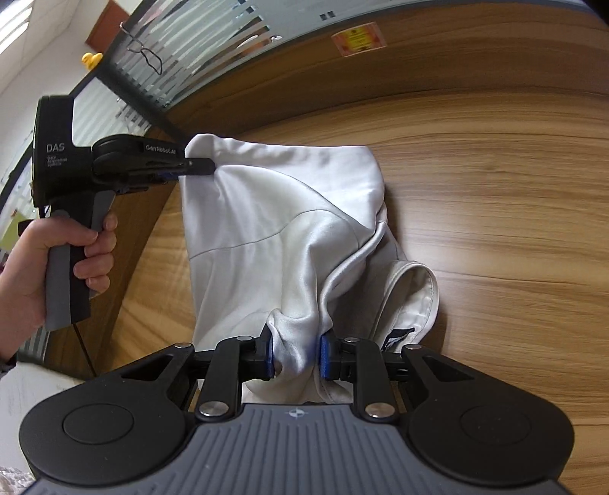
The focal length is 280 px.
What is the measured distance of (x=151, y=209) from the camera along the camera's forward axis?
0.530 m

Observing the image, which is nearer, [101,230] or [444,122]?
[101,230]

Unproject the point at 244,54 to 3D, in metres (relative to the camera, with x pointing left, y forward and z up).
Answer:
(0.082, 0.347, 0.308)

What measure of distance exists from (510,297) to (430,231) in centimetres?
10.2

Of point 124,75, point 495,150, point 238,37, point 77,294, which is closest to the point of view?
point 77,294

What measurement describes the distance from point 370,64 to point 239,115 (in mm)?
281

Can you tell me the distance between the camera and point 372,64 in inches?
12.94

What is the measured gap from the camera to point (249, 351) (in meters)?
0.096

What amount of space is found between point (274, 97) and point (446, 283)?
41.2cm

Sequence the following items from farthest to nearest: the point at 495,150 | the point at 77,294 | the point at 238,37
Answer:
the point at 238,37 > the point at 495,150 > the point at 77,294

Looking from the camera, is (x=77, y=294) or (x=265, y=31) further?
(x=265, y=31)

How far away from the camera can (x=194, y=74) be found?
39.3 cm

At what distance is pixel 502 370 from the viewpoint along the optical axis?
16.3 centimetres

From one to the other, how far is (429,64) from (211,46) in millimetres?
322

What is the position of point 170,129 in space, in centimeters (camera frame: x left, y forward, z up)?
(29.1, 55.4, 28.9)

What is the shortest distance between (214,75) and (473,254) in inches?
18.39

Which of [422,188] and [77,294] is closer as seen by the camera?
[77,294]

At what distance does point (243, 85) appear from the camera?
1.417 ft

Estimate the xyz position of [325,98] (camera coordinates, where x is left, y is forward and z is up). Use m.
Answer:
(-0.045, 0.415, 0.259)

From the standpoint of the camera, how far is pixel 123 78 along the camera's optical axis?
0.409 metres

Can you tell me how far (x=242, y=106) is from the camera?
48.0 centimetres

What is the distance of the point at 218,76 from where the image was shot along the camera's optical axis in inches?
16.53

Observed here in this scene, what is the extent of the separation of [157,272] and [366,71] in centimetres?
48.5
